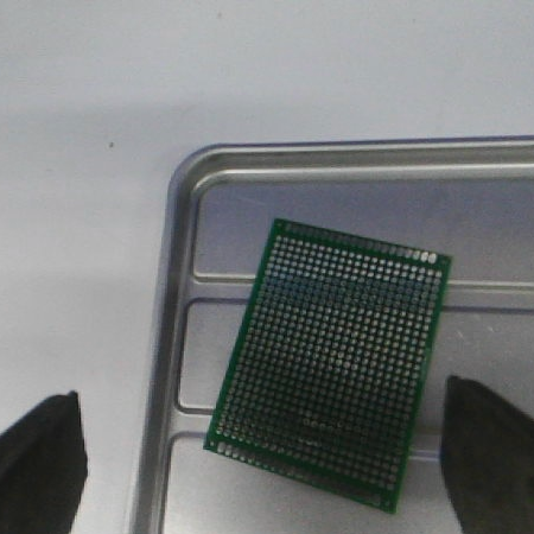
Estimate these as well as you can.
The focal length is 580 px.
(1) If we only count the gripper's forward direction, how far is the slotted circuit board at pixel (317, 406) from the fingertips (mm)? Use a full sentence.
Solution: To be level with the slotted circuit board at pixel (317, 406), the gripper must still advance 60 mm.
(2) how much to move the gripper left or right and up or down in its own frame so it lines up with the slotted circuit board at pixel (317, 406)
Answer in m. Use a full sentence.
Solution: The sideways and vertical offset from the gripper's axis to the slotted circuit board at pixel (317, 406) is 0.017 m to the right and 0.034 m down.
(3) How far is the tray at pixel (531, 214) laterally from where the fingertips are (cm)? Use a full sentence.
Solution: The side-to-side move that centers the gripper on the tray at pixel (531, 214) is 8.8 cm to the right.
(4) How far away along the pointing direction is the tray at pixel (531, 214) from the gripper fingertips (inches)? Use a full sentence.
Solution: Projected onto the approach axis, the distance from the fingertips to the tray at pixel (531, 214) comes to 3.6 in.
